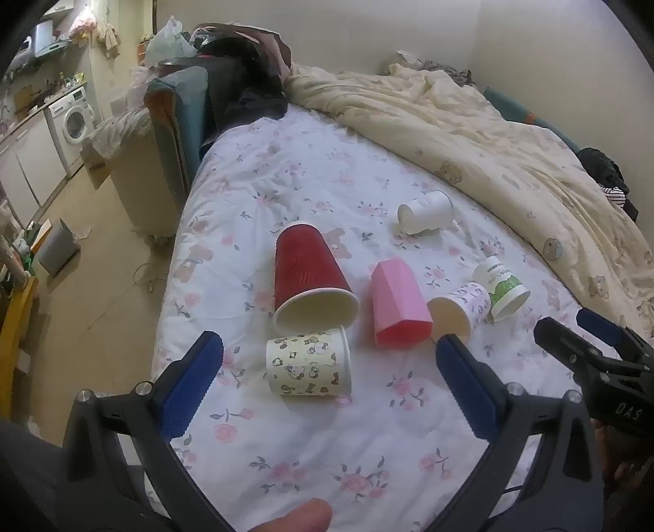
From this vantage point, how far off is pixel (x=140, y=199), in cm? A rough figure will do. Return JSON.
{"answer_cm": 66}
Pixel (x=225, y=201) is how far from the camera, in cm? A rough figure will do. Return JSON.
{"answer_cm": 38}
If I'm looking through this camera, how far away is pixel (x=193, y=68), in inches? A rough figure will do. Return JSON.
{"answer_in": 14}
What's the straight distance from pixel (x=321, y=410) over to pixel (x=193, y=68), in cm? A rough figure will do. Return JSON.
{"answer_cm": 65}
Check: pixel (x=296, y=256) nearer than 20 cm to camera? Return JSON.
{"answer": false}
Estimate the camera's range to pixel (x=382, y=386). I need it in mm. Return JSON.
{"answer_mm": 242}
